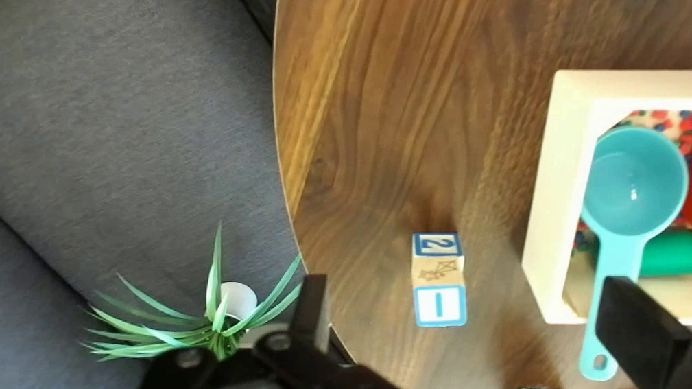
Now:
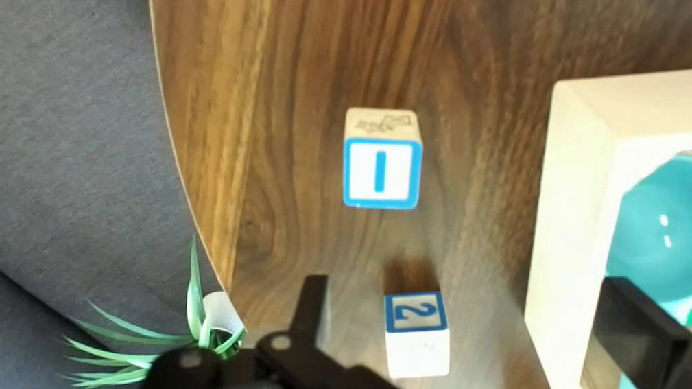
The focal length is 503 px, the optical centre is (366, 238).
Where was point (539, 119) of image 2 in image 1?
[543, 98]
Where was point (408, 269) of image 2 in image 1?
[435, 211]
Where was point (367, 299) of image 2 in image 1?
[399, 234]
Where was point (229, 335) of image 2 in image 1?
[238, 320]
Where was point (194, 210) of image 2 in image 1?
[279, 146]
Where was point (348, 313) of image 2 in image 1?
[382, 245]
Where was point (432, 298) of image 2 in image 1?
[451, 237]
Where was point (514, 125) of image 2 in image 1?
[524, 101]
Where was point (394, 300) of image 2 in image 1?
[420, 236]
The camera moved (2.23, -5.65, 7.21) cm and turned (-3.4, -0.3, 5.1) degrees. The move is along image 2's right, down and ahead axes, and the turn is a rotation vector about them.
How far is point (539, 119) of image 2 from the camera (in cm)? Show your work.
In image 1: (543, 98)
Lens distortion: small
Corrected for the turn = (543, 98) rotated by (3.4, 0.3, -5.1) degrees = (535, 49)
Parallax in y = 49 - 119 = -70 px
Pixels from centre = 49 - 238 = -189 px
Depth = (focal length * move down - pixels from centre * move ahead) / parallax = (503 * (-5.65) - (-189) * 7.21) / (-70) = (-2841.95 - (-1362.69)) / (-70) = -1479.26 / (-70) = 21.1 cm
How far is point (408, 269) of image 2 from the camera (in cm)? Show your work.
In image 1: (435, 211)
Lens distortion: small
Corrected for the turn = (435, 211) rotated by (3.4, 0.3, -5.1) degrees = (434, 175)
Parallax in y = 175 - 269 = -94 px
Pixels from centre = 175 - 238 = -63 px
Depth = (focal length * move down - pixels from centre * move ahead) / parallax = (503 * (-5.65) - (-63) * 7.21) / (-94) = (-2841.95 - (-454.23)) / (-94) = -2387.72 / (-94) = 25.4 cm
